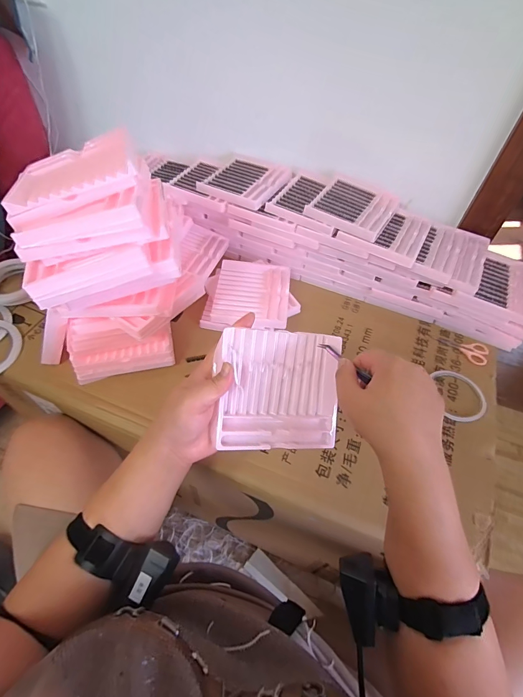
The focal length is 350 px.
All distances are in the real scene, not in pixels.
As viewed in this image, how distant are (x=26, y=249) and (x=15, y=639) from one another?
35.9cm

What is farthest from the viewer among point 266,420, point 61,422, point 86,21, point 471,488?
point 86,21

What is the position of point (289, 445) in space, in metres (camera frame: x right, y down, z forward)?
(0.032, 0.112, 0.403)

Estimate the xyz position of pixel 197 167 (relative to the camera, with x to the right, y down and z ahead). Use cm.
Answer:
(-13.4, -37.7, 73.3)

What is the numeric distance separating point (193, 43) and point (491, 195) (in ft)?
2.367

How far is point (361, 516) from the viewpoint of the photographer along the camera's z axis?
0.458 meters

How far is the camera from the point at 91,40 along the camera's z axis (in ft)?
2.395

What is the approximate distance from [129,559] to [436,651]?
278 millimetres

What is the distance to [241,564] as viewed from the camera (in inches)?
34.52

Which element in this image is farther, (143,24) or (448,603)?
(143,24)

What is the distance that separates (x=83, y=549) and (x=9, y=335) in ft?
1.351

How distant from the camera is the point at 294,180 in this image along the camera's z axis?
2.260ft

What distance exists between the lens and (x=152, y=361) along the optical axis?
0.557m

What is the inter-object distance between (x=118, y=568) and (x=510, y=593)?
0.526 metres

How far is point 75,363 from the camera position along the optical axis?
51.6 cm

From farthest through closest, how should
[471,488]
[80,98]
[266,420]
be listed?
1. [80,98]
2. [471,488]
3. [266,420]

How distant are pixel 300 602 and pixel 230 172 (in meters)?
0.979

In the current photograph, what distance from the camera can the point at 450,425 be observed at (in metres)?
0.539

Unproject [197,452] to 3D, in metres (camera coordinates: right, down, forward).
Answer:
(-0.068, 0.111, 0.376)

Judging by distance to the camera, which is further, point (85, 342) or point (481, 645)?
point (85, 342)

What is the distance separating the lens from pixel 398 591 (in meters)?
0.297

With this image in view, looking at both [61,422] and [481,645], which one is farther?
[61,422]

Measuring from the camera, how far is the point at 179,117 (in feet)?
2.954
